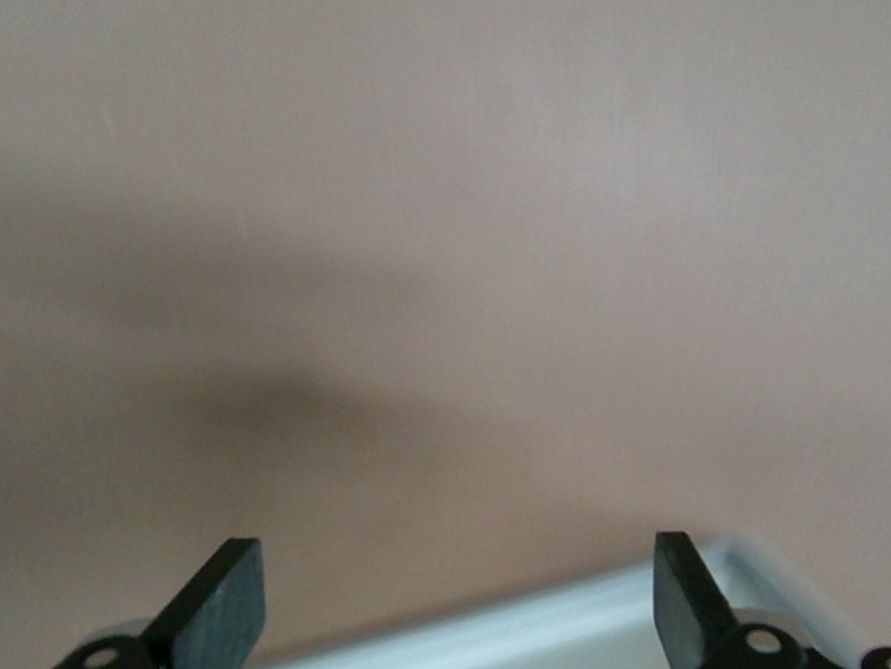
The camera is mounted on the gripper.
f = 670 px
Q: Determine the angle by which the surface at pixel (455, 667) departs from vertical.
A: Around 74°.
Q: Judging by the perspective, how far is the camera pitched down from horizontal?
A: Around 76°.
